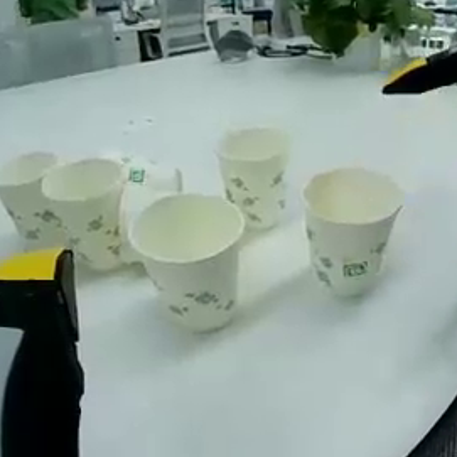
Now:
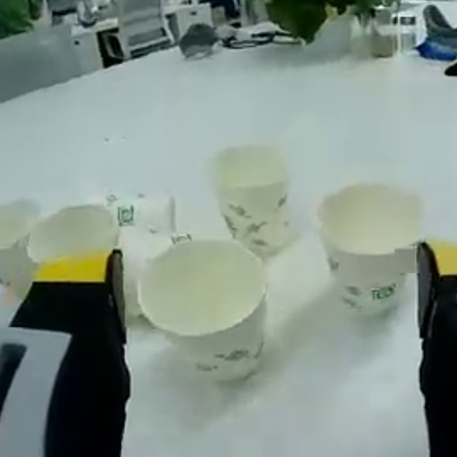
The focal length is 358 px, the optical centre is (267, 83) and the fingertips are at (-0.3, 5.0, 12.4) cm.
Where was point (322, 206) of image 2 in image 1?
[310, 184]
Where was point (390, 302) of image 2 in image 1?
[363, 281]
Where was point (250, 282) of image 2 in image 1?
[228, 227]
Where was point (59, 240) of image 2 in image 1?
[72, 184]
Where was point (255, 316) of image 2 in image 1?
[227, 258]
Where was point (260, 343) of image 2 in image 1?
[232, 296]
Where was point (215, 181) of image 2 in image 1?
[219, 152]
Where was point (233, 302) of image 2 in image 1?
[210, 240]
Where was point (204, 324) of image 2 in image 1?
[182, 254]
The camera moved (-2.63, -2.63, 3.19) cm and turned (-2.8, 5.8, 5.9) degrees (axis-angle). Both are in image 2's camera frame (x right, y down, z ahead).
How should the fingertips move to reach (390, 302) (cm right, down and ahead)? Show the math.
Match in image 1: (363, 281)
Lens distortion: too large to triangulate
Estimated depth ≈ 20.7 cm
Right of the camera ≈ 8.7 cm
Down from the camera ≈ 15.4 cm
Offset = (right, down, depth) − fingertips = (8.7, 15.4, 20.7) − (-0.3, 5.0, 12.4) = (9.0, 10.4, 8.3) cm
Would the fingertips close on that exact spot? no
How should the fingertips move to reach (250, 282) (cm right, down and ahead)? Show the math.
Match in image 1: (228, 227)
Lens distortion: too large to triangulate
Estimated depth ≈ 18.1 cm
Right of the camera ≈ -1.0 cm
Down from the camera ≈ 11.3 cm
Offset = (right, down, depth) − fingertips = (-1.0, 11.3, 18.1) − (-0.3, 5.0, 12.4) = (-0.7, 6.3, 5.7) cm
Would the fingertips close on that exact spot? no
